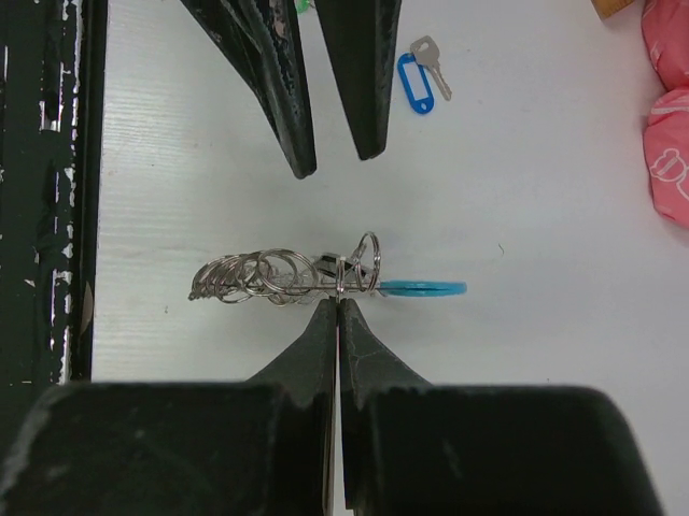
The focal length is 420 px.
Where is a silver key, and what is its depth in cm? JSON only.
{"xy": [424, 48], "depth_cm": 33.1}
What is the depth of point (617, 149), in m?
0.39
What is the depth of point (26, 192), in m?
0.26
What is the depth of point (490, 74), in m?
0.35
